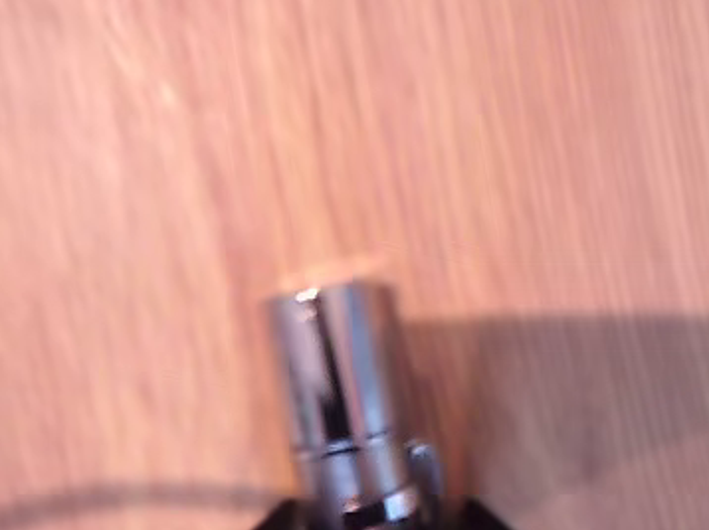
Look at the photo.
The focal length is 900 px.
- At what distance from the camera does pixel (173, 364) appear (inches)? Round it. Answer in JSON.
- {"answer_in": 5}
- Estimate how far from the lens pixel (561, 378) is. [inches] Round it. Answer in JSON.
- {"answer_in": 5}
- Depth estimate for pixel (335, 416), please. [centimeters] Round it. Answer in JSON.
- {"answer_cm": 12}
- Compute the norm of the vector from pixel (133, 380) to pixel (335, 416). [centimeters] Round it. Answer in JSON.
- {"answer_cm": 3}
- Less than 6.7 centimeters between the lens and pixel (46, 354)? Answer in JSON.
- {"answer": false}
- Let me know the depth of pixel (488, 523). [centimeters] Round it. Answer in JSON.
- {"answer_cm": 12}
